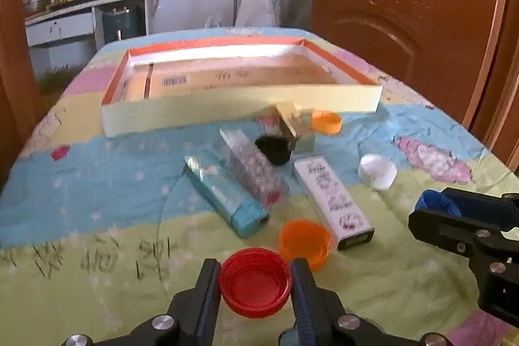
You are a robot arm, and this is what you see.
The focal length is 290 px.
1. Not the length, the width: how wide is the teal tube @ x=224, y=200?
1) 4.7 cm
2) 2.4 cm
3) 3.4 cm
2) 2.4 cm
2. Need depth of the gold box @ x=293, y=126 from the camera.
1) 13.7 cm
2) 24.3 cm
2) 24.3 cm
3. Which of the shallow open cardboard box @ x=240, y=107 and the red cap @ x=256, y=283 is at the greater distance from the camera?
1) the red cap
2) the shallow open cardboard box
2) the shallow open cardboard box
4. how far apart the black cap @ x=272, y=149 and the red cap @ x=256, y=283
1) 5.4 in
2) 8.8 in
1) 5.4 in
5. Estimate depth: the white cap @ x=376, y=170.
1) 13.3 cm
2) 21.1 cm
2) 21.1 cm
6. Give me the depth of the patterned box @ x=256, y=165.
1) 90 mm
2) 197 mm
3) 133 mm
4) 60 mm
2) 197 mm
